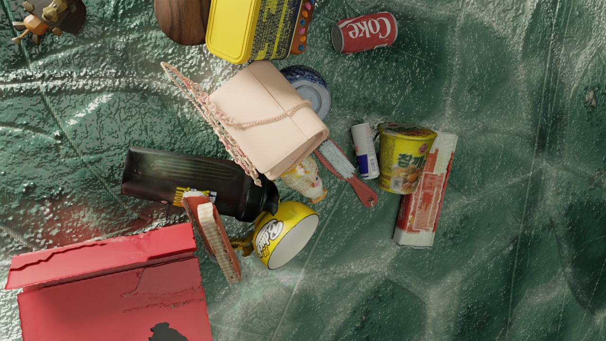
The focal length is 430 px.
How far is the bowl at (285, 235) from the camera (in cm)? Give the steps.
Edge pixels: (260, 261), (312, 209)
True size across the view ≈ 11.9 cm
Size in the image = sqrt((312 - 260)^2 + (261 - 209)^2) = 74 px
Depth = focal length * true size / size in the image = 430 * 11.9 / 74 = 69.1 cm
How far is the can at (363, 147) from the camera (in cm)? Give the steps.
Edge pixels: (359, 123), (371, 179)
True size across the view ≈ 9.6 cm
Size in the image = sqrt((371 - 359)^2 + (179 - 123)^2) = 57 px
Depth = focal length * true size / size in the image = 430 * 9.6 / 57 = 72.4 cm
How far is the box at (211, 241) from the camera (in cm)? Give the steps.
Edge pixels: (190, 191), (237, 282)
True size across the view ≈ 15.0 cm
Size in the image = sqrt((237 - 190)^2 + (282 - 191)^2) = 102 px
Depth = focal length * true size / size in the image = 430 * 15.0 / 102 = 63.2 cm
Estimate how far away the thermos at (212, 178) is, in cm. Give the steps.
Edge pixels: (125, 165), (279, 201)
True size across the view ≈ 23.5 cm
Size in the image = sqrt((279 - 125)^2 + (201 - 165)^2) = 158 px
Depth = focal length * true size / size in the image = 430 * 23.5 / 158 = 64.0 cm
